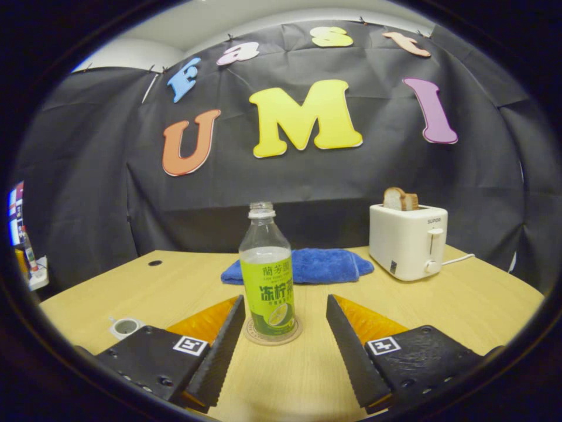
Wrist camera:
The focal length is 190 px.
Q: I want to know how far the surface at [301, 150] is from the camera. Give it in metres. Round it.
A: 0.57
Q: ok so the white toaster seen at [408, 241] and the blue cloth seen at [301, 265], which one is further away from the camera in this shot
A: blue cloth
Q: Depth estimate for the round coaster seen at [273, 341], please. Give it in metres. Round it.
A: 0.21
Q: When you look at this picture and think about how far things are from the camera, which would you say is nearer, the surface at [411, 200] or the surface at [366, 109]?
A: surface at [411, 200]
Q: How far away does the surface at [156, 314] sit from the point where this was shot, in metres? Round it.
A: 0.26
